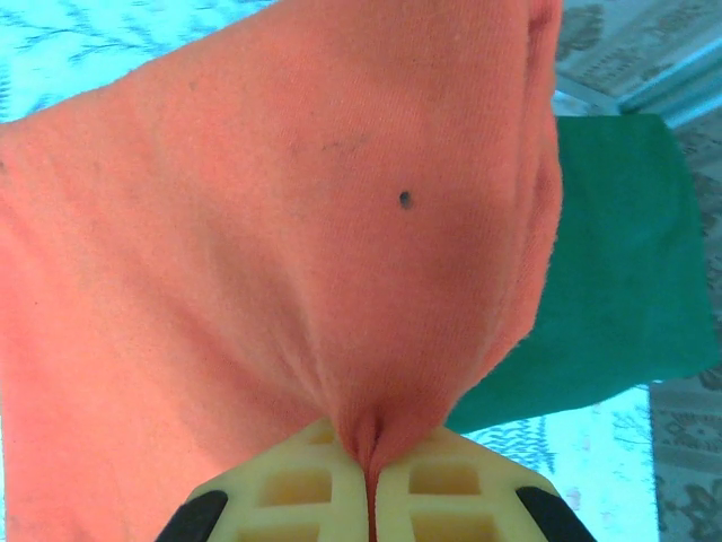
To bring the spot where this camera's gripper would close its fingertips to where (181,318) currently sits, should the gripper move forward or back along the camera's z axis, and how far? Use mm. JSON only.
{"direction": "forward", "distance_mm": 59}

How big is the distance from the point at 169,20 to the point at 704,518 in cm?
56.3

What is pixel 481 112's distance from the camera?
74 mm

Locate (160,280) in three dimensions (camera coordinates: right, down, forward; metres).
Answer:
(-0.072, 0.003, 0.155)

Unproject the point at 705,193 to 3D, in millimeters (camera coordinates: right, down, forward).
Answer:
(328, -74, 418)

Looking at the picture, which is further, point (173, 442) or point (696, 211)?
point (696, 211)

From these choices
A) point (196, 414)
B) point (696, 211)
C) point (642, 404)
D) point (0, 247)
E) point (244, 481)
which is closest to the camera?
point (244, 481)

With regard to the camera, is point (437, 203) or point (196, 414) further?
point (196, 414)

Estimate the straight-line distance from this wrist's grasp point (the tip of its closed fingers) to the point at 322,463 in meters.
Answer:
0.024

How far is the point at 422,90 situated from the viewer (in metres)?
0.077

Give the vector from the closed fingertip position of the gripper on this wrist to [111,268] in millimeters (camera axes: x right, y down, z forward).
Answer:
(-97, -37, 72)

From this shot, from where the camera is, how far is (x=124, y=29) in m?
0.270

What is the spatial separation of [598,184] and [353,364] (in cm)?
31.0

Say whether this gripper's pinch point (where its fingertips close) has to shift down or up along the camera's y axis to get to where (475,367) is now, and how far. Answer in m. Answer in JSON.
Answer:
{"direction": "up", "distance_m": 0.018}

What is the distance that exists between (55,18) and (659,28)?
18.35 inches

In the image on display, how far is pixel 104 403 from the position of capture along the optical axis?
0.178 m

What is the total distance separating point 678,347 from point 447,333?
32.8 cm

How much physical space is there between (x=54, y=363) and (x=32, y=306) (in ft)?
0.083

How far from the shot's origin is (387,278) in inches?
3.19

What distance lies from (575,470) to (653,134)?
0.901 feet

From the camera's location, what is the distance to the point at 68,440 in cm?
18.6

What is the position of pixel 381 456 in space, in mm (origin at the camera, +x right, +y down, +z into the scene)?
(3, 31, 72)

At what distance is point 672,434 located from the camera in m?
0.403

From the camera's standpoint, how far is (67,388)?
184 millimetres

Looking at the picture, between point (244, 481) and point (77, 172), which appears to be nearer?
point (244, 481)

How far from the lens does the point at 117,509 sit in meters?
0.184

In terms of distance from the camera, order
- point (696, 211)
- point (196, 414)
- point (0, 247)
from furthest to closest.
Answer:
point (696, 211)
point (0, 247)
point (196, 414)
